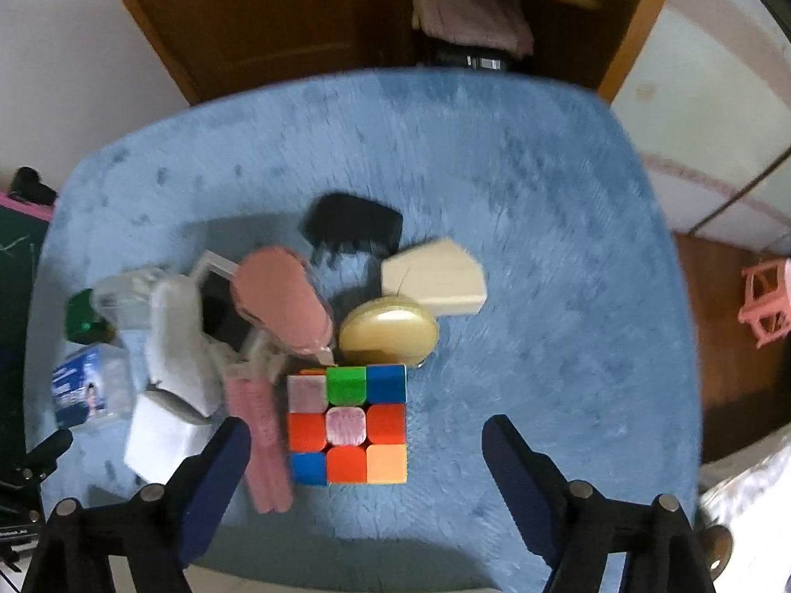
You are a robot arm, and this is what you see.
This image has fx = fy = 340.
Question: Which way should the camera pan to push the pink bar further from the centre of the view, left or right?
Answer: right

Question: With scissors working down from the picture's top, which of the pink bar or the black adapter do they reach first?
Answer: the black adapter

